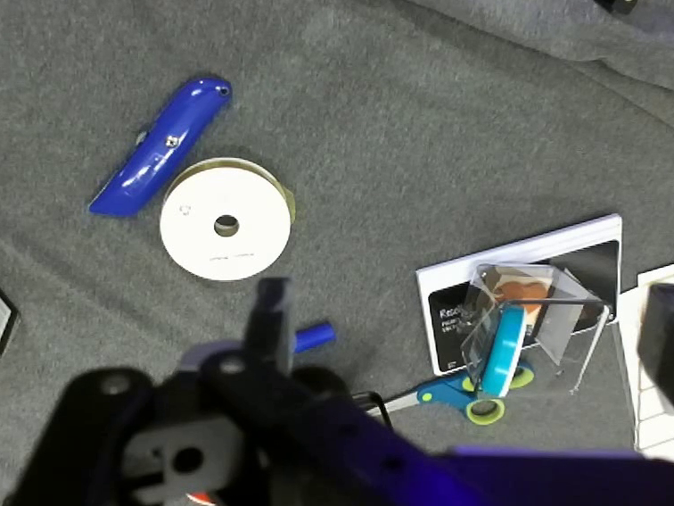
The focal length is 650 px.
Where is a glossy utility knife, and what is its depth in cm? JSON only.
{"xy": [164, 150], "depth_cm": 48.6}
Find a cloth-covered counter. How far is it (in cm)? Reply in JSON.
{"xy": [360, 133], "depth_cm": 52.6}
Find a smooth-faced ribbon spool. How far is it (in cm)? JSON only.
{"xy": [218, 250], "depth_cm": 52.8}
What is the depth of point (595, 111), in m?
0.56
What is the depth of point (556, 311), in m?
0.61
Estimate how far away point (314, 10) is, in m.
0.47
